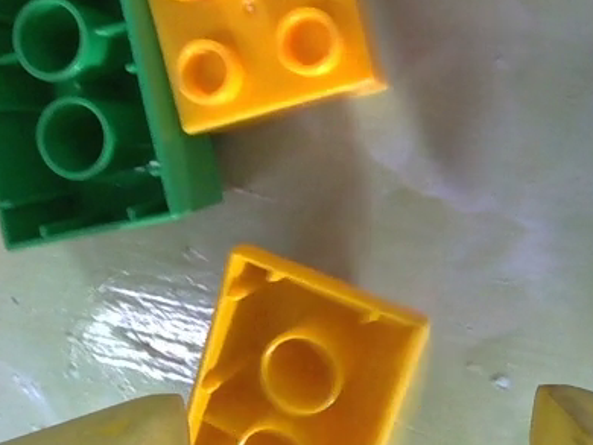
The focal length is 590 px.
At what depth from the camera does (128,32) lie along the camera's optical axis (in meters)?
0.089

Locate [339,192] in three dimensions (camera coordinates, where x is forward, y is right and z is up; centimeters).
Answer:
(10.9, 0.8, 0.6)

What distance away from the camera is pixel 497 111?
99 millimetres

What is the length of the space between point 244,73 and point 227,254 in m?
0.040

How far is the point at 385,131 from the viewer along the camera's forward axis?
105 mm

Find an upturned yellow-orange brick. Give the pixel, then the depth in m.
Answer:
[292,407], 0.098 m

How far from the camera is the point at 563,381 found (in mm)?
104

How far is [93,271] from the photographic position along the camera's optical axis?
125 millimetres

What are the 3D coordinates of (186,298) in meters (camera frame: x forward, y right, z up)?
(0.120, -0.022, -0.015)

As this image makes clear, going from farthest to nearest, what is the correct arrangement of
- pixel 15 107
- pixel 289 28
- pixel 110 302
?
pixel 110 302
pixel 15 107
pixel 289 28

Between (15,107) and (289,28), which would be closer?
(289,28)

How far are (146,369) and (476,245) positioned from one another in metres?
0.071

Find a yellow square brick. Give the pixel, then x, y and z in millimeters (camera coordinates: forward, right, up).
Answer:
(257, 5), at (87, -6, 32)

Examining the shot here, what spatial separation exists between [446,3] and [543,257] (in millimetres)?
48

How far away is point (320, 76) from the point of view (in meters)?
0.085

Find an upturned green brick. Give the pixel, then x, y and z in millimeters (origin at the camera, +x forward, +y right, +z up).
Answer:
(57, 50), at (99, -39, 28)

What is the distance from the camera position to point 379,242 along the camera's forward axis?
108mm

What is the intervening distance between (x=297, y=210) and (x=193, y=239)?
0.022m

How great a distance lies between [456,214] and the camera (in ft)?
0.341

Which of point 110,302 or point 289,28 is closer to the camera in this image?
point 289,28
